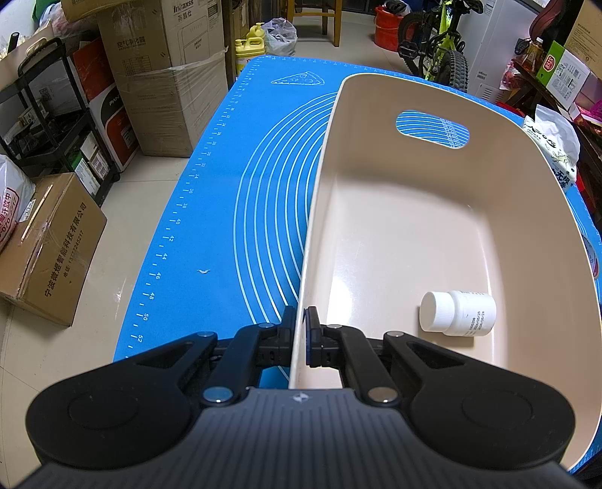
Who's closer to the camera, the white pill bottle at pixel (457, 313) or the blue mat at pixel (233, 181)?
the white pill bottle
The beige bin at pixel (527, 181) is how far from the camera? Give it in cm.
20.0cm
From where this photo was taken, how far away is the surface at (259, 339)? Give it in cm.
9.7cm
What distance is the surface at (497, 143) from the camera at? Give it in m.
0.223m
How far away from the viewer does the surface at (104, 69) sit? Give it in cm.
58.9cm
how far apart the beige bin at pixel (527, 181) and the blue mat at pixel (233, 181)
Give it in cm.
29.9cm
